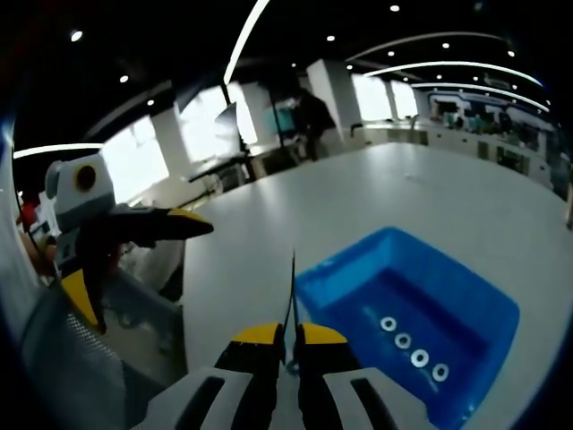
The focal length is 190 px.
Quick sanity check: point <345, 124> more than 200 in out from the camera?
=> no
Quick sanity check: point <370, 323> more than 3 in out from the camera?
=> yes
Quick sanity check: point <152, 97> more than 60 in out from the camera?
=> yes
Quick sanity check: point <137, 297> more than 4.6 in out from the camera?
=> yes
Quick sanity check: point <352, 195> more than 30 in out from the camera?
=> no
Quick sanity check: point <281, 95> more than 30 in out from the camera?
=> yes
